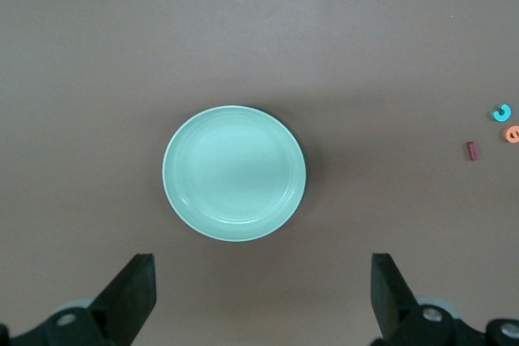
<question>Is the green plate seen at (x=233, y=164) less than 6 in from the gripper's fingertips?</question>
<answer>No</answer>
